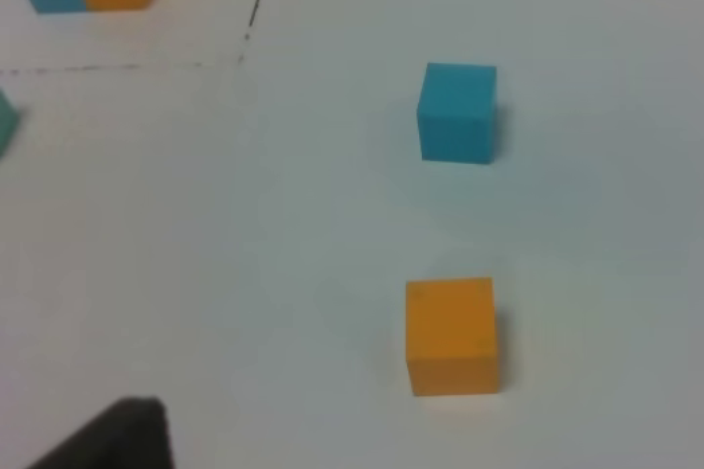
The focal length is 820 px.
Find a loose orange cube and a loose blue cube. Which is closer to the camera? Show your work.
Loose orange cube: pixel (453, 333), depth ≈ 36.3 cm
Loose blue cube: pixel (457, 112), depth ≈ 44.5 cm
Depths: 36.3 < 44.5
Answer: loose orange cube
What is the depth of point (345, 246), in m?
0.44
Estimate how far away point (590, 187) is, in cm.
45.9
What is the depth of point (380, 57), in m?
0.53
